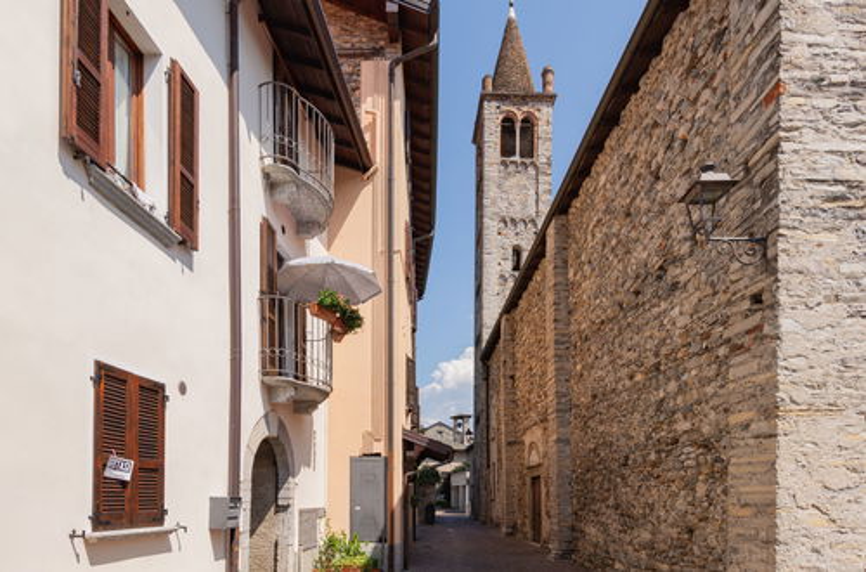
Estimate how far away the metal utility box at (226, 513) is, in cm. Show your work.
Edge pixels: (224, 496), (224, 530)
Actual size ≈ 24.7 cm
Apparent size = 530 - 496 = 34 px
Focal length ≈ 900 px
Distance = focal length * actual size / apparent size = 900 * 24.7 / 34 = 653.8 cm
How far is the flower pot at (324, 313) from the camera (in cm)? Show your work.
Edge pixels: (308, 306), (340, 322)
Actual size ≈ 35.4 cm
Apparent size = sqrt((340 - 308)^2 + (322 - 306)^2) = 36 px
Distance = focal length * actual size / apparent size = 900 * 35.4 / 36 = 885.0 cm
